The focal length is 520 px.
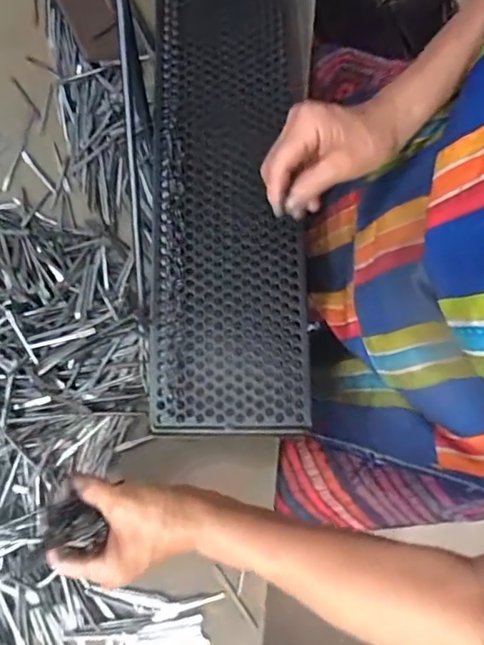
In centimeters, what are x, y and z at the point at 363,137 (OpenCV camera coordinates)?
(9.0, -14.0, 40.0)

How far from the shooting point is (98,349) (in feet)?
1.697

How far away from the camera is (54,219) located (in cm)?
55.7

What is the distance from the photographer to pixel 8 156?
57.7 cm

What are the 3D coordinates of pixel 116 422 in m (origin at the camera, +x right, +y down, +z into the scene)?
(-0.126, 0.100, 0.515)

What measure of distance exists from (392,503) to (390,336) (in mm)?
179

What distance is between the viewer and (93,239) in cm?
54.9

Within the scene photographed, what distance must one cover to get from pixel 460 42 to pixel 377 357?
253 mm

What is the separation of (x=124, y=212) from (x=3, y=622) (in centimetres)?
42.0

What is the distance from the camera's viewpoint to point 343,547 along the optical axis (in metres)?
0.377

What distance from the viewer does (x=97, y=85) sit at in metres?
0.572

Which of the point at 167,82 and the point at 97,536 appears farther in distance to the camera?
the point at 167,82

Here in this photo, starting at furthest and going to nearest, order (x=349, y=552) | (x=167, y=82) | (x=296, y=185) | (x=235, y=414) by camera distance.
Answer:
(x=167, y=82) > (x=235, y=414) > (x=296, y=185) > (x=349, y=552)

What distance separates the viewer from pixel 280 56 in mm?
541

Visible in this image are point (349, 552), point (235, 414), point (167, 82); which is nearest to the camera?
point (349, 552)

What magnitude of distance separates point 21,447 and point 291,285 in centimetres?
30.3

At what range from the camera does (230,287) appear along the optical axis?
1.596 ft

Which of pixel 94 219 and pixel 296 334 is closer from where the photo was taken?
pixel 296 334

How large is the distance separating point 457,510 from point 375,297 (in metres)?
0.221

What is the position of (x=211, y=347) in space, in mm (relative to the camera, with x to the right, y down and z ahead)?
(-28, 22, 470)

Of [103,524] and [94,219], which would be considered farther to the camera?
[94,219]

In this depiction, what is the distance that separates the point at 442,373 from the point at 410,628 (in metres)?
0.182

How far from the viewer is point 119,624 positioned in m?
0.483
